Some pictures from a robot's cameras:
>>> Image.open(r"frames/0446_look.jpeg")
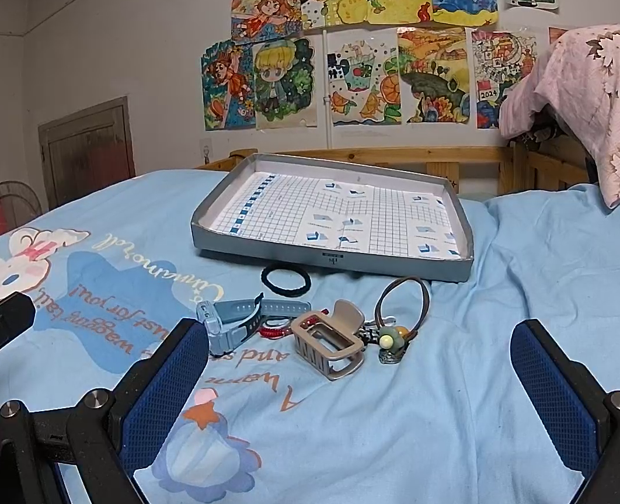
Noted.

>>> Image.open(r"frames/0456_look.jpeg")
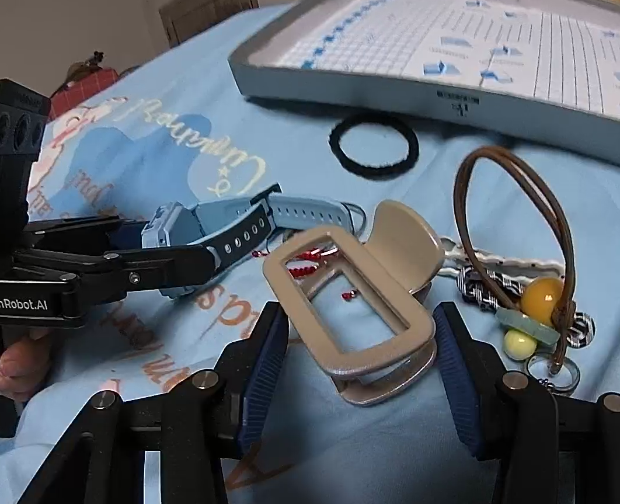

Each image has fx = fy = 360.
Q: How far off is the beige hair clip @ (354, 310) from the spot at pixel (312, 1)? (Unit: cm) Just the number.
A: 33.2
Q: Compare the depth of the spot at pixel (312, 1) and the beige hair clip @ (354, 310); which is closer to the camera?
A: beige hair clip @ (354, 310)
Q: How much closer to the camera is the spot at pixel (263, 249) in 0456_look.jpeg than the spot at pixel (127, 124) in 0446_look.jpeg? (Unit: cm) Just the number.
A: 137.5
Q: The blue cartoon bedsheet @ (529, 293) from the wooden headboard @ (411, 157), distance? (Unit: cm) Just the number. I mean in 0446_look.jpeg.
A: 100.9
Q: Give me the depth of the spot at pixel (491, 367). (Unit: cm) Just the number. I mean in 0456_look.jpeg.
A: 7.7
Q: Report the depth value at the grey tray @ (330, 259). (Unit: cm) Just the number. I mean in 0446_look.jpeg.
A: 40.9
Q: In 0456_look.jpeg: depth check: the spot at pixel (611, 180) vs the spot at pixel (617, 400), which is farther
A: spot at pixel (611, 180)
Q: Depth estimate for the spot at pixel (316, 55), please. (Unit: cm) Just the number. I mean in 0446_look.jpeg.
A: 121.0
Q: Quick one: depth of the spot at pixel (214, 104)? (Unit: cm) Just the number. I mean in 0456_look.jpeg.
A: 29.4
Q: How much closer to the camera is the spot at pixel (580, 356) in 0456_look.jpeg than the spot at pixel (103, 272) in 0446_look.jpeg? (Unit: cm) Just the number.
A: 28.5
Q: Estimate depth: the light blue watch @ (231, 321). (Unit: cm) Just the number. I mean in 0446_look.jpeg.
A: 32.8
